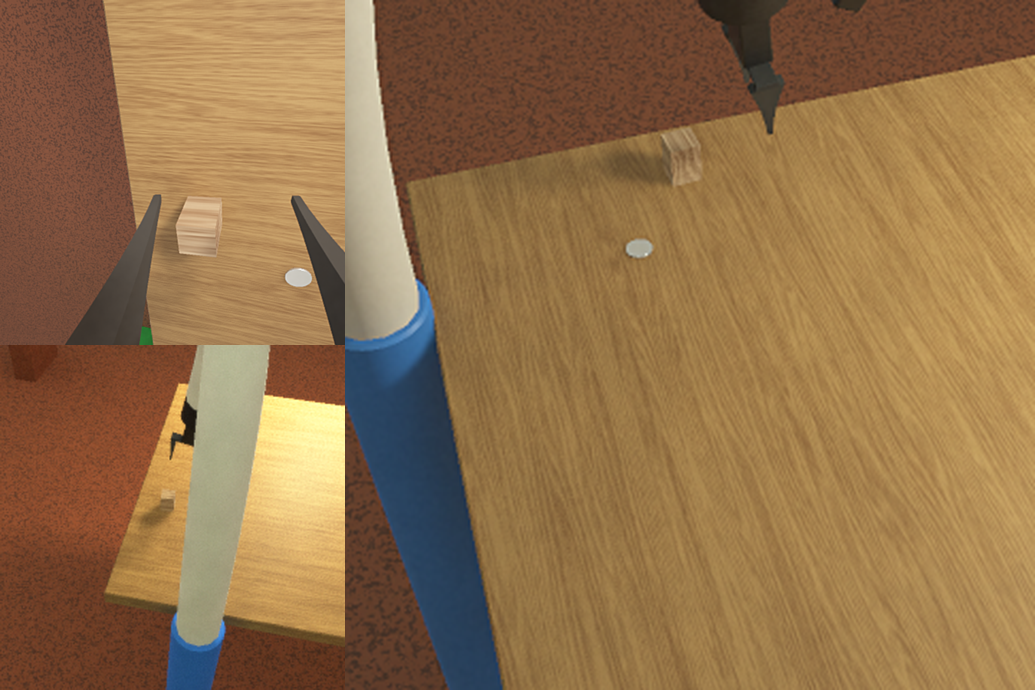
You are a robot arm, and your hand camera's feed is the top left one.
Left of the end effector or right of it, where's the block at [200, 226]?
left

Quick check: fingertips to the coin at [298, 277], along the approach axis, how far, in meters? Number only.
0.040

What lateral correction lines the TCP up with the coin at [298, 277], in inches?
3.1 right

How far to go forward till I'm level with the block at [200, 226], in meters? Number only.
0.031

